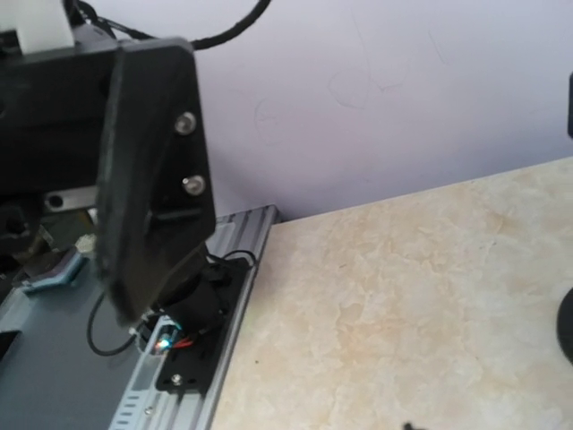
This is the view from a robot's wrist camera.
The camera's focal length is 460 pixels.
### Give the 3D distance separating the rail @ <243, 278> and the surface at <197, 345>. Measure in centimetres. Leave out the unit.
11.0

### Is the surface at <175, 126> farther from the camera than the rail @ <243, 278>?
No.

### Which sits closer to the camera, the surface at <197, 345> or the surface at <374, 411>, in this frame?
surface at <374, 411>

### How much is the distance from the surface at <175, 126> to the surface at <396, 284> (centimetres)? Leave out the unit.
39.3

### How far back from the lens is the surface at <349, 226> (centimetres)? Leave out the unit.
58.2

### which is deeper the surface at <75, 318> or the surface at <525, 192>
surface at <75, 318>

